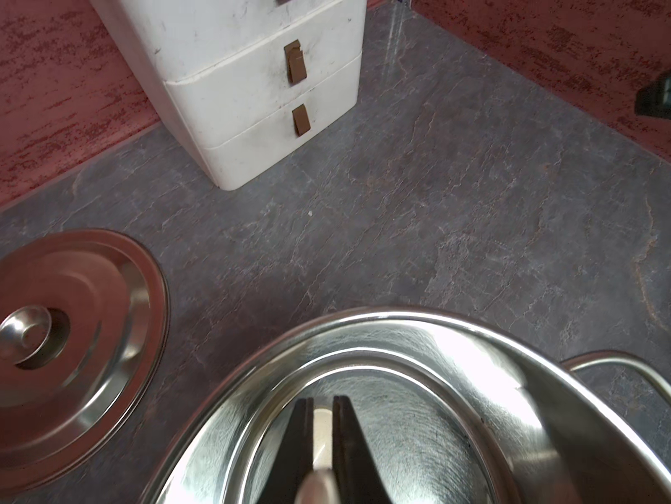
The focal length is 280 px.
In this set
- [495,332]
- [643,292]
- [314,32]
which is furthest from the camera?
[643,292]

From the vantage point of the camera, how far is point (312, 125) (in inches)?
16.46

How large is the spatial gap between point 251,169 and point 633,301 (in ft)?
1.62

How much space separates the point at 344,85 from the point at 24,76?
16.00 inches

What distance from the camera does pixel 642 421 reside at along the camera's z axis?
0.29m

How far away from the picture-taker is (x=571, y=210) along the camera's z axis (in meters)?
0.40

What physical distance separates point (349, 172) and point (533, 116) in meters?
0.32

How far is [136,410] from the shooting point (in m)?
0.28

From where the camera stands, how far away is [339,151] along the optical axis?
0.43m

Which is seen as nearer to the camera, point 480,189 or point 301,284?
point 301,284

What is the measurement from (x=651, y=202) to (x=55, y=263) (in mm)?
782

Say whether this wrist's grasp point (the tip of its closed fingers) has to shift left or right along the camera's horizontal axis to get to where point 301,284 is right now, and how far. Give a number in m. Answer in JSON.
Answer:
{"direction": "left", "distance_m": 0.038}

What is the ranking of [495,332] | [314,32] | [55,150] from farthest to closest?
[55,150] > [314,32] > [495,332]

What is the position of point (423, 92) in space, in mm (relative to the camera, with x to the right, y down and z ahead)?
(148, -254, 485)

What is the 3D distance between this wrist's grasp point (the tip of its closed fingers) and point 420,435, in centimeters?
23.4

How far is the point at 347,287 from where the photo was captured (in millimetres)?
342

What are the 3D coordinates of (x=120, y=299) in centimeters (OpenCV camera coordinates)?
(-24.9, 5.1, 31.6)

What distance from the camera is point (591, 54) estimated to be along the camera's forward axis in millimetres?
483

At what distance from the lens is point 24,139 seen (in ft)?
1.21

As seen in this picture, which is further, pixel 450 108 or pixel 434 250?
pixel 450 108

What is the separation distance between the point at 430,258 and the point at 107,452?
0.40 metres

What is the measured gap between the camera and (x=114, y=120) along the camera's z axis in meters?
0.43

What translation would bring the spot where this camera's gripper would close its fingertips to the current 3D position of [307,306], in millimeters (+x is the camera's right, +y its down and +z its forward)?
(-29, 10, 236)

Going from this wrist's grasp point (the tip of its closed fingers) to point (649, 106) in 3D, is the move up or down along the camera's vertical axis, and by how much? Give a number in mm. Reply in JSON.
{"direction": "up", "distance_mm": 138}

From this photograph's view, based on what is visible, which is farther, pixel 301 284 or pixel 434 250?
pixel 434 250

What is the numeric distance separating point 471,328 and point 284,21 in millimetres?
317

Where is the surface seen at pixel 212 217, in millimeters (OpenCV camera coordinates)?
(-167, -43, 376)
